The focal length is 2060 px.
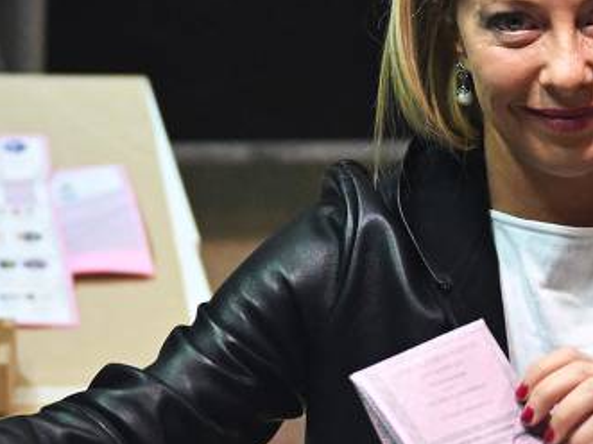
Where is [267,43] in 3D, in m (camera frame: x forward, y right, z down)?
(4.50, -0.06, -0.39)

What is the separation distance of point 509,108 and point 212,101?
304 cm

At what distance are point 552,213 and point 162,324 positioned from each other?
712mm

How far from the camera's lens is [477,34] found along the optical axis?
4.88 ft

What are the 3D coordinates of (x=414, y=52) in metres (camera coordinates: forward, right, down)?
(1.60, 0.09, -0.13)

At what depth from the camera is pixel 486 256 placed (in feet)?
5.24

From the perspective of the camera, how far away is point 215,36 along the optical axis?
447 centimetres

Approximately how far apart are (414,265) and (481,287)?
0.05 metres

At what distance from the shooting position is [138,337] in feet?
7.19

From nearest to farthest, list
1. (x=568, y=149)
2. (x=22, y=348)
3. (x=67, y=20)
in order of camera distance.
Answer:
(x=568, y=149), (x=22, y=348), (x=67, y=20)

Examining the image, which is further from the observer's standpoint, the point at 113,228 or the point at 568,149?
the point at 113,228

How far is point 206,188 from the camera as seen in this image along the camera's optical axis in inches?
176

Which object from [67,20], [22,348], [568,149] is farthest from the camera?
[67,20]

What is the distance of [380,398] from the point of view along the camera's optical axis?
3.49 ft

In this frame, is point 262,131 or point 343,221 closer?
point 343,221

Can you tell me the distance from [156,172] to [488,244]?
1.02 meters

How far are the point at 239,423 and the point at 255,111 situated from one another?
300cm

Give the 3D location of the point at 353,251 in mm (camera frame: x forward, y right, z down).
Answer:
(1595, 44, 23)

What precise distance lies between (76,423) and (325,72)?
10.2 ft

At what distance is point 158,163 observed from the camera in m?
2.59

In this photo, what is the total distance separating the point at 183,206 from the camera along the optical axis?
248 cm

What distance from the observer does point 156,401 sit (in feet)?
4.99
